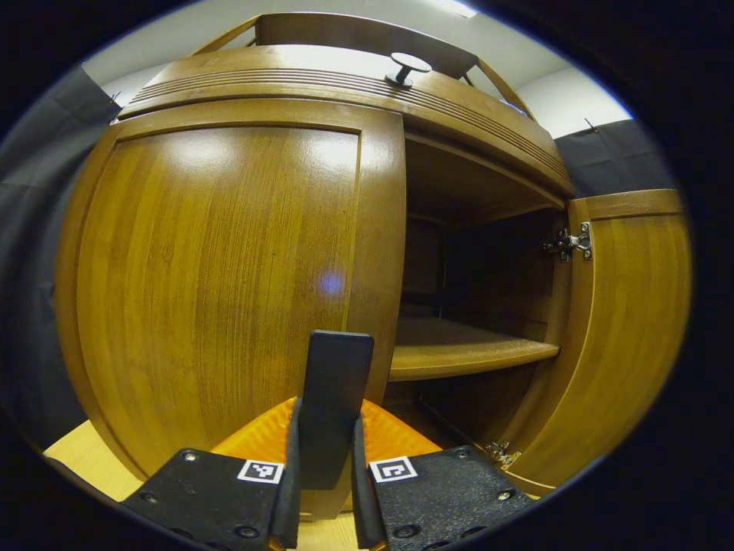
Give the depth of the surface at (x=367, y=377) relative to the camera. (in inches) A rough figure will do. 5 inches
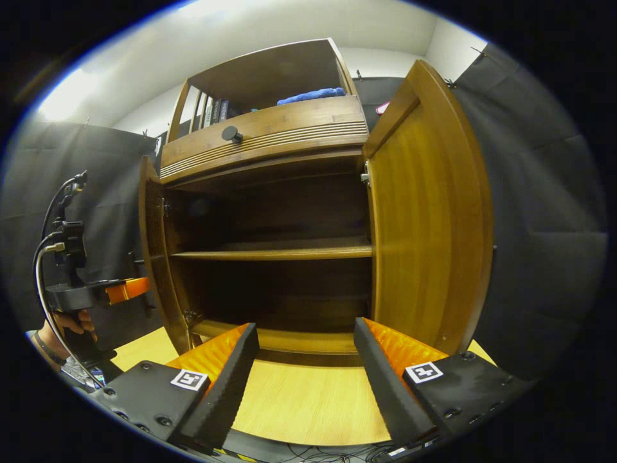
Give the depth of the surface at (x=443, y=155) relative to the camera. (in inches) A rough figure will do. 4 inches
